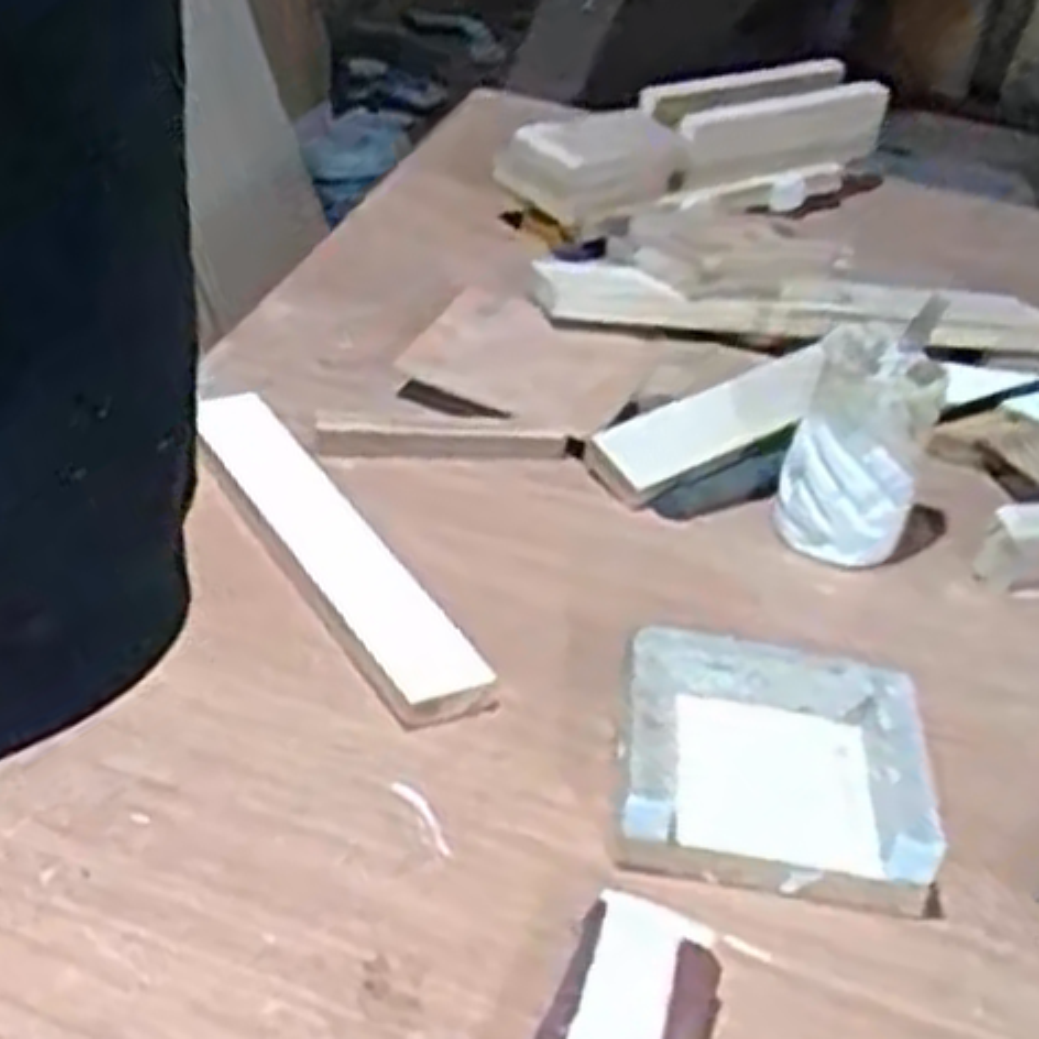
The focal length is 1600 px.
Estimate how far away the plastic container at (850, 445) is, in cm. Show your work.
Opposite edges: (892, 331), (825, 564)
Physical size ~ 12.4 cm
Size in the image = sqrt((892 - 825)**2 + (564 - 331)**2) = 242 px
Depth = focal length * physical size / size in the image = 1600 * 12.4 / 242 = 82.0 cm
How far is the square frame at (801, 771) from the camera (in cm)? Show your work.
Opposite edges: (620, 741), (937, 797)
Physical size ~ 13.3 cm
Size in the image = sqrt((937 - 620)**2 + (797 - 741)**2) = 322 px
Depth = focal length * physical size / size in the image = 1600 * 13.3 / 322 = 66.1 cm
